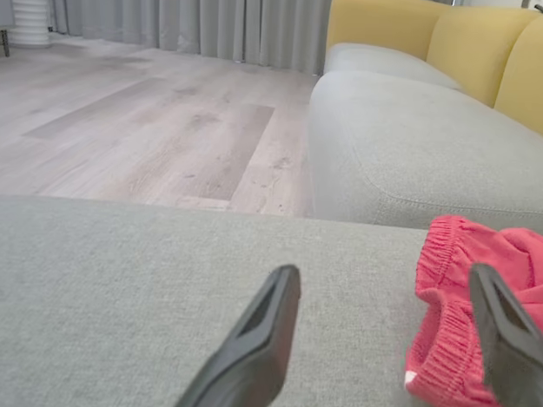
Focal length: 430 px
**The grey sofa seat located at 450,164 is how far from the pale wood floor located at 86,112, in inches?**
64.9 in

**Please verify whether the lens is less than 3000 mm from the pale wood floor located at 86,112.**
Yes

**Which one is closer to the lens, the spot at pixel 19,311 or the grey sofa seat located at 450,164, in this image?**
The spot at pixel 19,311

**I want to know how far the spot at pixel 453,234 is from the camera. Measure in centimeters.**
23.6 cm

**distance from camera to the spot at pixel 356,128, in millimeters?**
820 mm

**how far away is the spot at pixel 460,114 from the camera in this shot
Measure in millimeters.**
974 mm

